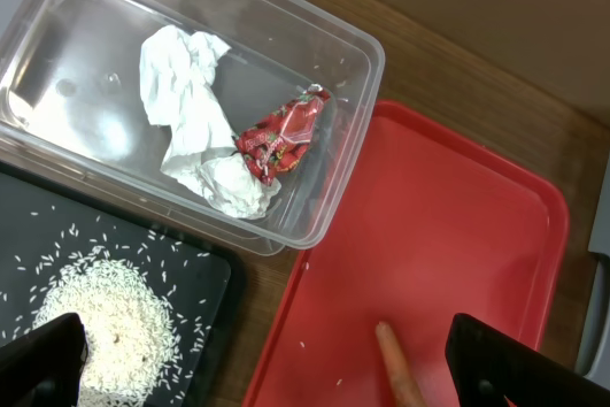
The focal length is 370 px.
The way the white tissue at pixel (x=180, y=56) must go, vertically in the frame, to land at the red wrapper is down.
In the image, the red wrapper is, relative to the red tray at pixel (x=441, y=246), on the left.
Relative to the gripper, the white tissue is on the left.
